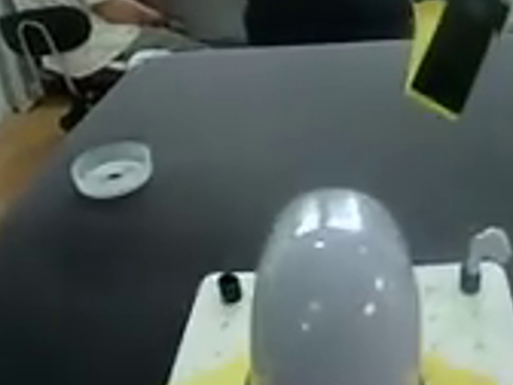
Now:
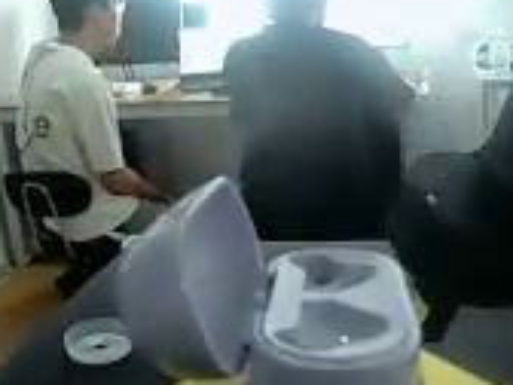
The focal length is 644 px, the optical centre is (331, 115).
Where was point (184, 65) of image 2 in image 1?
out of view
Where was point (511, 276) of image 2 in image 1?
moved
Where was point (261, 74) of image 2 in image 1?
out of view
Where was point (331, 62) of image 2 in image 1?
out of view
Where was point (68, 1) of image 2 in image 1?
out of view
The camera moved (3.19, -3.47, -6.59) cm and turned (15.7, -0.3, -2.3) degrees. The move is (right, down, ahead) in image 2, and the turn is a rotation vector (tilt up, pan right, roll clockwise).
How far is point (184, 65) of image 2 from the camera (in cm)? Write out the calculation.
In image 1: out of view, so can't triangulate
Depth ≈ 265.2 cm
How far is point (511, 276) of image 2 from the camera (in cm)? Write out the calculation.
In image 1: it moved, so can't triangulate
Depth ≈ 23.7 cm
